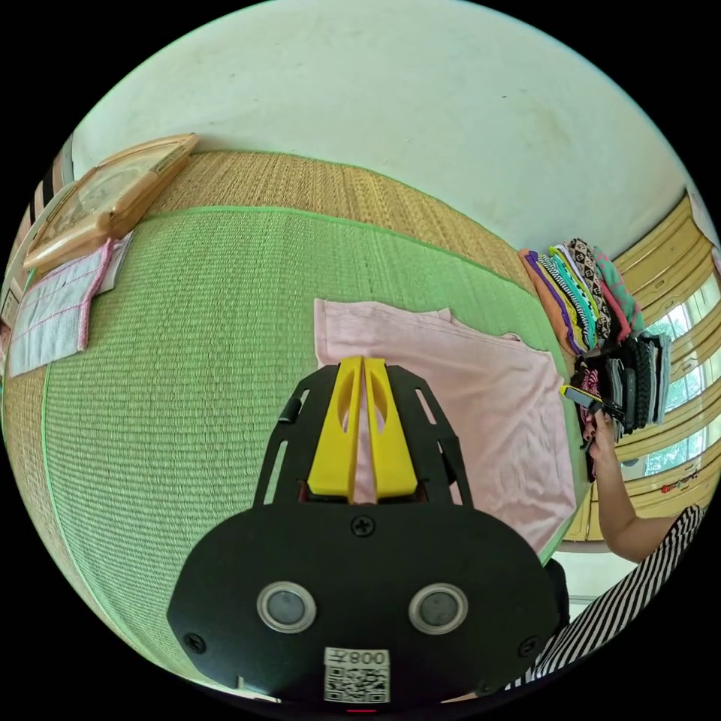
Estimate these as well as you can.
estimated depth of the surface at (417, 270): 0.308m
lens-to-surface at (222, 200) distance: 0.214m
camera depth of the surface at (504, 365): 0.315m
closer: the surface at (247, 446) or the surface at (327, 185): the surface at (247, 446)
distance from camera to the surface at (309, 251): 0.240m
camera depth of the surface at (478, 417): 0.247m
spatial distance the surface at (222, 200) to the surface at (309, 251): 0.179m
